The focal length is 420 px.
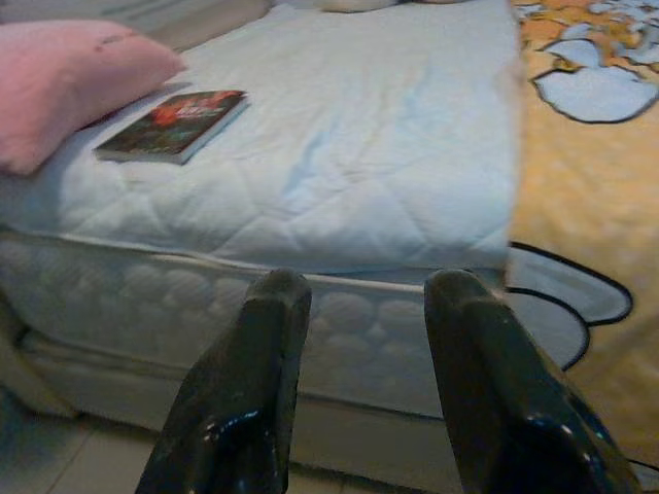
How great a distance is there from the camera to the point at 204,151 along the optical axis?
0.56 meters

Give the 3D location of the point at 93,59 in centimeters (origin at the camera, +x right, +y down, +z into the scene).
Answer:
(-36.7, -29.1, 64.4)

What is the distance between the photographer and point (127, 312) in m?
0.60

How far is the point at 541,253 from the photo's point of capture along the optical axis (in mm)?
395

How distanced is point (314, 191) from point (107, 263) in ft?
0.99

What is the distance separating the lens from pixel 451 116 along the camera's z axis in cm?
55.4

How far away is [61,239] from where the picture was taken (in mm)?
577

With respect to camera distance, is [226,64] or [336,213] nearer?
[336,213]

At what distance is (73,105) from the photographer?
0.62 m

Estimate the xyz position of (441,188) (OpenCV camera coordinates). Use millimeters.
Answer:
(115, -63, 446)

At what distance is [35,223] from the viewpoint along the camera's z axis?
58.5cm

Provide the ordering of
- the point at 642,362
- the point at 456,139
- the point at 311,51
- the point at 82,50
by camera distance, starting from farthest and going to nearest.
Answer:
1. the point at 311,51
2. the point at 82,50
3. the point at 456,139
4. the point at 642,362

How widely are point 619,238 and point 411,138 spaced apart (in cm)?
25.1

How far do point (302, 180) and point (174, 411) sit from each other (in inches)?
17.40

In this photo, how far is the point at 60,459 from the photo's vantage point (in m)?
0.87

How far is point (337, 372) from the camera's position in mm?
539

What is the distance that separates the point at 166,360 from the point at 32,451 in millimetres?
522

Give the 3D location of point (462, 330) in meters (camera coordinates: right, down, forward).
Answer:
(0.023, 0.015, 0.074)

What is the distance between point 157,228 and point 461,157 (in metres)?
0.37

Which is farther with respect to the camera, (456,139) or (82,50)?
(82,50)

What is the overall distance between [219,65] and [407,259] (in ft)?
2.35

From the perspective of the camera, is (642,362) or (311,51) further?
(311,51)

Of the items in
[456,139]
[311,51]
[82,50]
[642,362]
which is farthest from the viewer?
[311,51]
